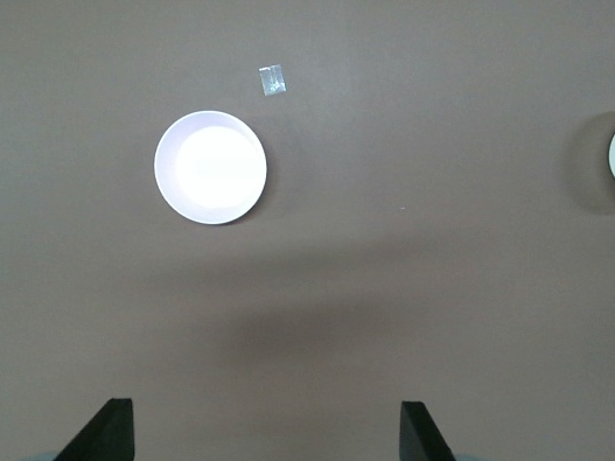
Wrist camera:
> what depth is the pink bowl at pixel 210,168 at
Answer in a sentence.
That's 51.8 cm.
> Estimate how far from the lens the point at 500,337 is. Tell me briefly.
Approximately 56.4 cm.
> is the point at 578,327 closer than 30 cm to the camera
No.
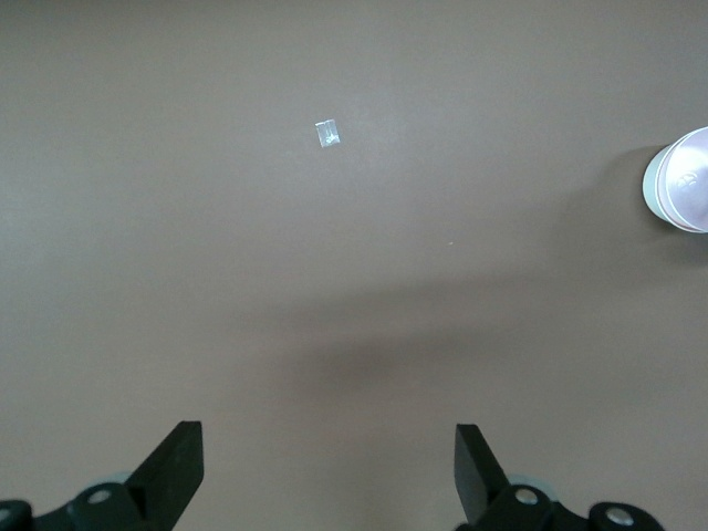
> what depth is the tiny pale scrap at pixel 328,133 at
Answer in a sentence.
That's 53.2 cm.
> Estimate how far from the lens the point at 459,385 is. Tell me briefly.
Approximately 58.4 cm.
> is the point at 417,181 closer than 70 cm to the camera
Yes.
